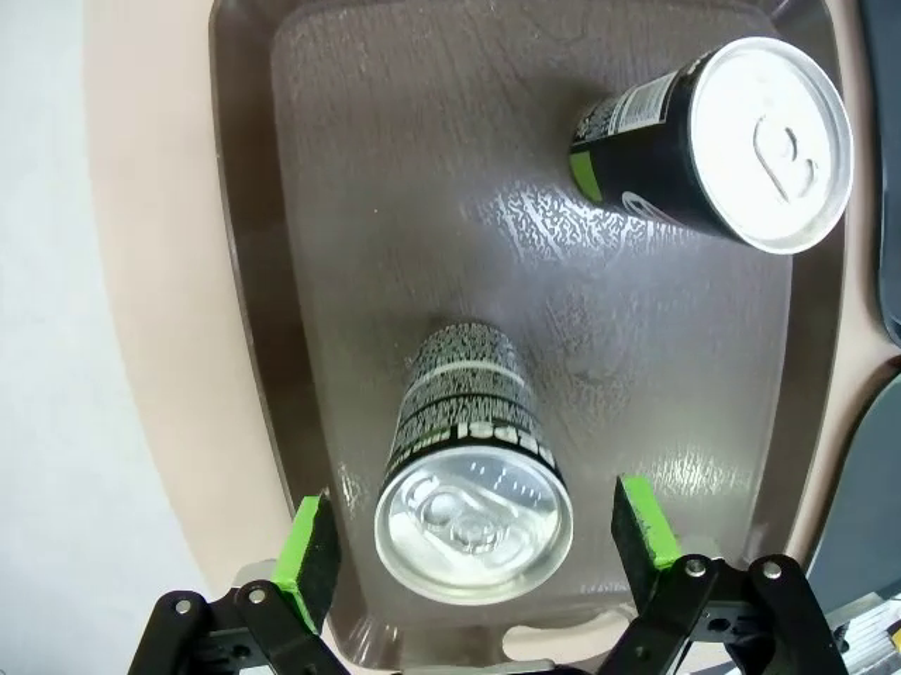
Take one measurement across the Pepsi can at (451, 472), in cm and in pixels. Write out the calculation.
Actual size ≈ 4.5 cm
Edges: (377, 499), (541, 440)
Size in pixels = √((541 − 377)² + (499 − 440)²) = 174 px
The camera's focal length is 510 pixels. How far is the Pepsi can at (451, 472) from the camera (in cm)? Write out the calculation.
Depth = focal length × actual size / size in pixels = 510 × 4.5 / 174 = 13.2 cm
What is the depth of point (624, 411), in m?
0.25
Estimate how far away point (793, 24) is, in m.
0.17
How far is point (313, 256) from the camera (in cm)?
21.4
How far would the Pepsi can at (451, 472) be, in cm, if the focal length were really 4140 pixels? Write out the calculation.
Depth = focal length × actual size / size in pixels = 4140 × 4.5 / 174 = 107.1 cm
